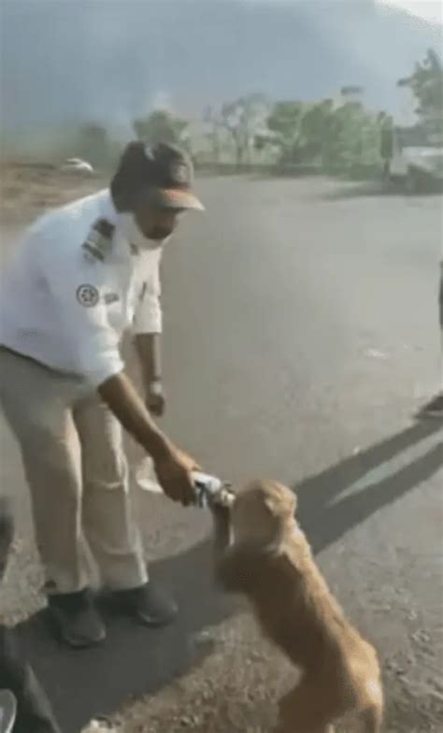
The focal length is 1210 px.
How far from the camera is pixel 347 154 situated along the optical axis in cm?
138

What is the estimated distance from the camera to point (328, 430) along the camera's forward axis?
139 cm

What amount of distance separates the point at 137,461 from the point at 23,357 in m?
0.17

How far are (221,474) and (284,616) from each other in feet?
0.59

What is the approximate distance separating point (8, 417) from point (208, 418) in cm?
22

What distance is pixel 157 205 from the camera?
4.10ft

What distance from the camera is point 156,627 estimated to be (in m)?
1.36

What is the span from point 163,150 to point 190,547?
0.43m

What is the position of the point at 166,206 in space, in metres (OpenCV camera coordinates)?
(-0.06, -0.17, 1.25)

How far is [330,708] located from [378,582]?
192mm

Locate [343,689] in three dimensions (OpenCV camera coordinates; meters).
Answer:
(0.12, 0.33, 1.23)

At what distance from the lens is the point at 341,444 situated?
1393mm

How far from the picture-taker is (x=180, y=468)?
4.11ft

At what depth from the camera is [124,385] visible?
122 centimetres

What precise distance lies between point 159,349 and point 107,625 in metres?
0.32

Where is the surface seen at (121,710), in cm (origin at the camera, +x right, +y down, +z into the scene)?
(-11, 38, 133)

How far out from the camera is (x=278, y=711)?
1.31 meters

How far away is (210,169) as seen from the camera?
4.38 feet
